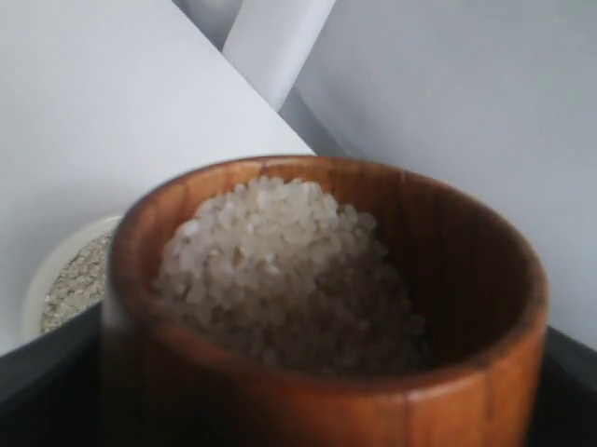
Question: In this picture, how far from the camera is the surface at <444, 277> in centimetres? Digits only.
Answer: 11

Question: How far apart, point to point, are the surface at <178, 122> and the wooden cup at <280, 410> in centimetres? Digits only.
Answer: 37

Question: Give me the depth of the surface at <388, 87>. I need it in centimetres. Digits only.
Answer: 43

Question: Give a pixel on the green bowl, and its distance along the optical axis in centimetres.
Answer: green bowl not found

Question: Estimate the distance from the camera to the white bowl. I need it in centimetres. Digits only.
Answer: 26

